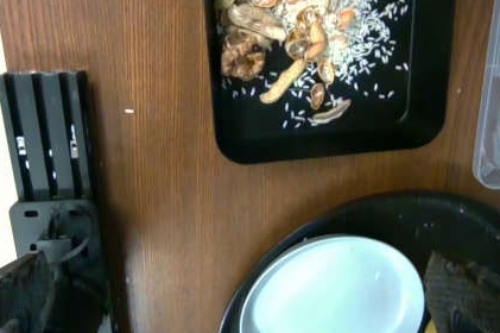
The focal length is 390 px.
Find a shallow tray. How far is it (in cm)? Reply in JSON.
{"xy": [230, 98], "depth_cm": 32.4}
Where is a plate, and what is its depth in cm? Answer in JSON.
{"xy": [337, 294], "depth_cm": 39.0}
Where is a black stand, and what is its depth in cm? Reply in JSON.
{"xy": [51, 145], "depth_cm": 30.4}
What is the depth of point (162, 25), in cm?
30.4
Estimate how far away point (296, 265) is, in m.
0.373
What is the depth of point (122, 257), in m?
0.357
